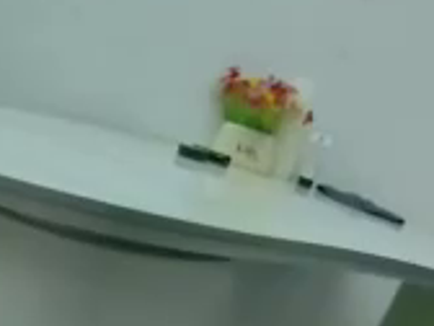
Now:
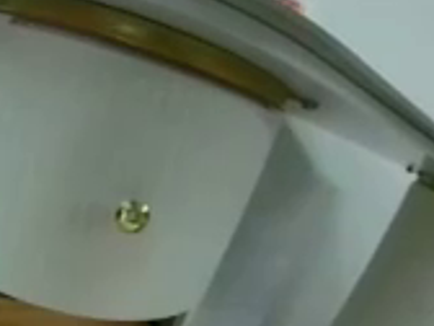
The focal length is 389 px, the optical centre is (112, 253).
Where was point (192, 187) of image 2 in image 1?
out of view
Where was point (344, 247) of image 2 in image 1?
[353, 313]
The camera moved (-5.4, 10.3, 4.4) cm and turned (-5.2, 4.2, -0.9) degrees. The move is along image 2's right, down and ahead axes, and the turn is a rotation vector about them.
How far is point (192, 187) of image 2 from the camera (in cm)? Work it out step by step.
Same point in image 1: out of view, so can't triangulate
Depth by eye ≈ 31.6 cm
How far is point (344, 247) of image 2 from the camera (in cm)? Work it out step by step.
Same point in image 1: (353, 313)
Lens distortion: too large to triangulate
Depth by eye ≈ 99.5 cm
